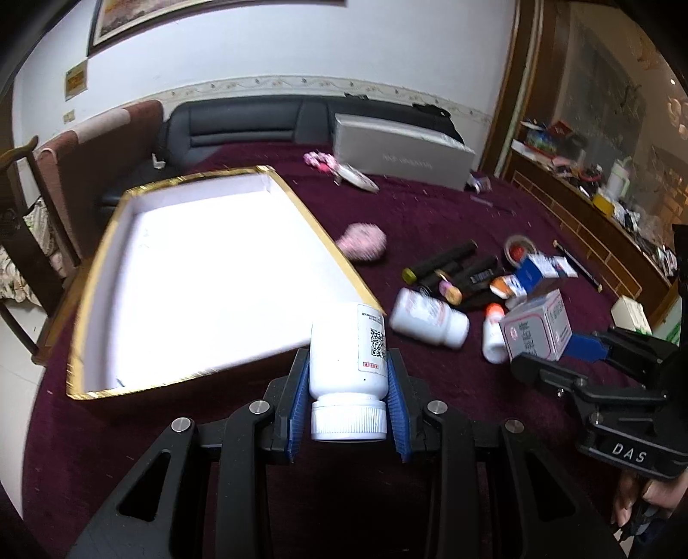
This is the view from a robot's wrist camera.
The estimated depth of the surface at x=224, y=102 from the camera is 1097 mm.
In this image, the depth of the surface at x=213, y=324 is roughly 195 mm.
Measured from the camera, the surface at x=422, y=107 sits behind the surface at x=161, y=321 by 1139 mm.
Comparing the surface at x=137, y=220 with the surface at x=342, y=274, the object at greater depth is the surface at x=137, y=220.
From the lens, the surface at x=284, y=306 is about 221 mm away.
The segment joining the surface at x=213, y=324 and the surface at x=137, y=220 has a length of 240 mm.
